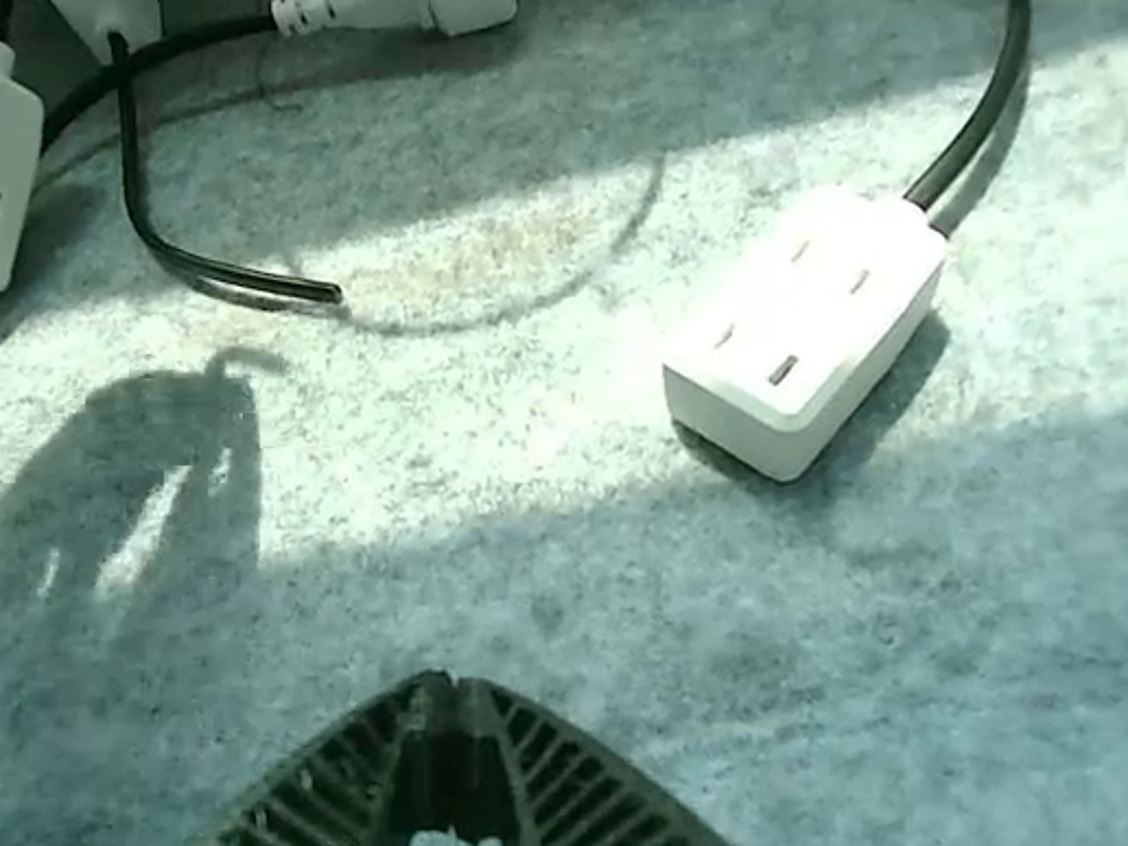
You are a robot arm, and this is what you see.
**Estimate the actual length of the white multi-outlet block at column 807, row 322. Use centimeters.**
5.7 centimeters.

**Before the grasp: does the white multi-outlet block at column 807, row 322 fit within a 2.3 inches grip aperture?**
Yes.

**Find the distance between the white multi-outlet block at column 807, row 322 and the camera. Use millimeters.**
165 millimeters.

